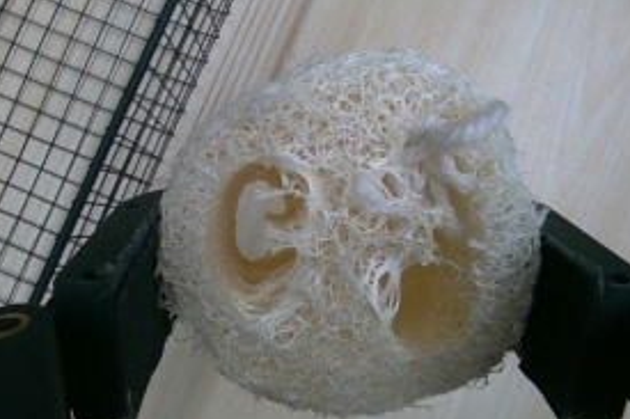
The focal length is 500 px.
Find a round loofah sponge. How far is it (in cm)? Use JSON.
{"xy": [349, 262], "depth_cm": 6.5}
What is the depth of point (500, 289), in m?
0.065
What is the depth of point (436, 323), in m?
0.067
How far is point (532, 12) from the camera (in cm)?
24.6
